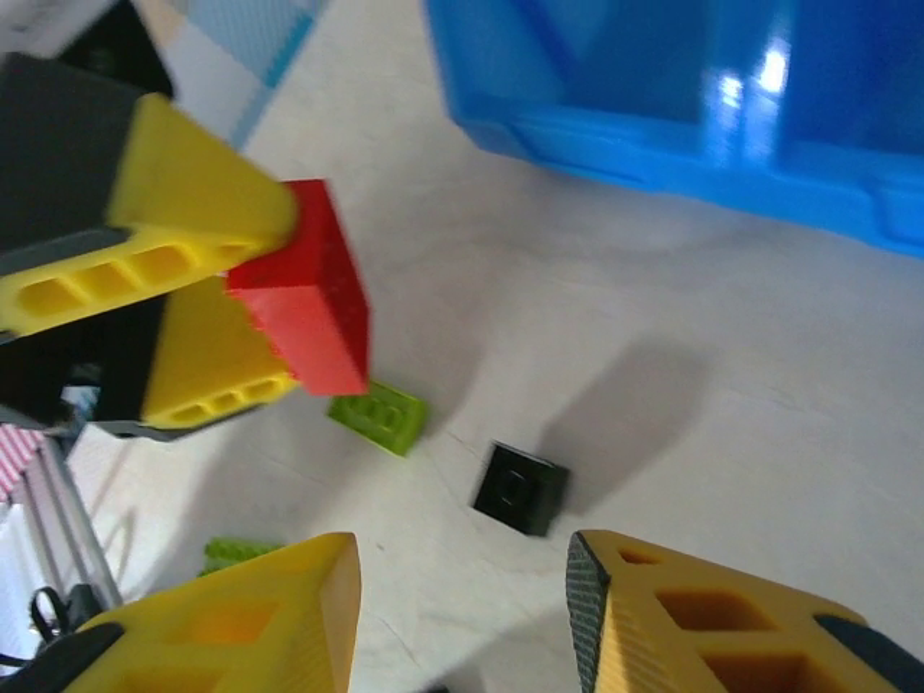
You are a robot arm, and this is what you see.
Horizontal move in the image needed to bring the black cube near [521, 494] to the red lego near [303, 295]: left.
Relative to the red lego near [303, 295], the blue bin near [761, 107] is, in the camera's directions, 13cm to the right, 6cm up and 4cm forward.
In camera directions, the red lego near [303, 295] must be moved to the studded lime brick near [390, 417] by 0cm to the right, 5cm down and 18cm forward.
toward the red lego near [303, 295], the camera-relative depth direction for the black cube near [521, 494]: closer
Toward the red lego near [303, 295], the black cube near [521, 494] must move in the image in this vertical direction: up.
